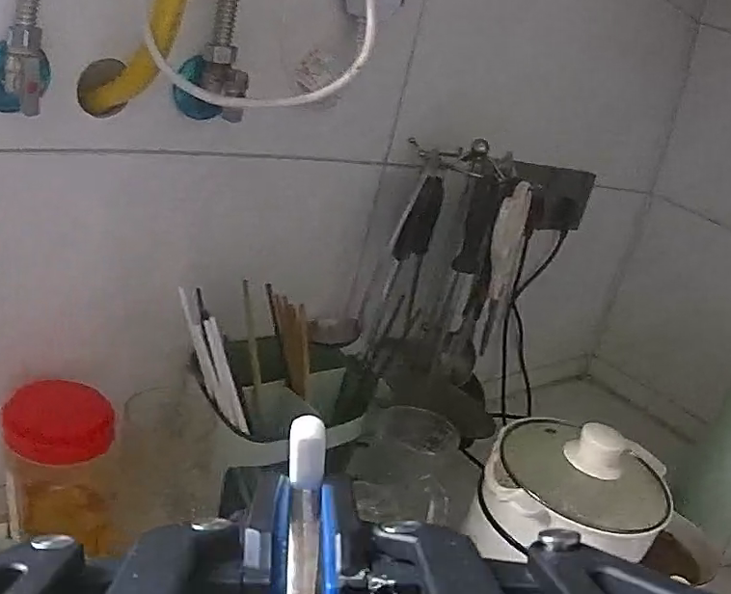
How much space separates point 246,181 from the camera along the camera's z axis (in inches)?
24.87

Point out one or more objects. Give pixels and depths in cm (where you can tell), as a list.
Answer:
- rail (449, 155): 72.5 cm
- white cooker (579, 490): 56.9 cm
- red-lidded jar (58, 461): 50.2 cm
- thin white utensil handle (304, 500)
- green chopstick caddy (284, 401)

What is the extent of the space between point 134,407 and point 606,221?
2.625 feet

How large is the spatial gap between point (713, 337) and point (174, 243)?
904mm

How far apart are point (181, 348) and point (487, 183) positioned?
32.9cm

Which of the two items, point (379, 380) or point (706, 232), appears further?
point (706, 232)

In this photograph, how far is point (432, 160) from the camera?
2.338 ft

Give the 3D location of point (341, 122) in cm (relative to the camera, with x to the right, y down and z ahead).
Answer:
(-2.1, -16.5, 67.5)

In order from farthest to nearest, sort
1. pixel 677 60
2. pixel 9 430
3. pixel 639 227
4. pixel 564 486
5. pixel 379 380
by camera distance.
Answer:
1. pixel 639 227
2. pixel 677 60
3. pixel 379 380
4. pixel 564 486
5. pixel 9 430

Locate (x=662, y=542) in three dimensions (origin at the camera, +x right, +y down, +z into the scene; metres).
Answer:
(0.349, 0.279, 0.758)

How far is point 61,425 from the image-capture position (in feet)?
1.679

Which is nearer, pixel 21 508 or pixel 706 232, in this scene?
pixel 21 508

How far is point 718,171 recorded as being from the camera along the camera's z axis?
108.1 centimetres

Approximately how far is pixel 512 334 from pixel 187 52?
66.3 centimetres

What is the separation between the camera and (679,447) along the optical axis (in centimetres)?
111.8

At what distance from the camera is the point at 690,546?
74.0cm

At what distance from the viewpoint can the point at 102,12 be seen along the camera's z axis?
0.473 metres

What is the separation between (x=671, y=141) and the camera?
1135mm
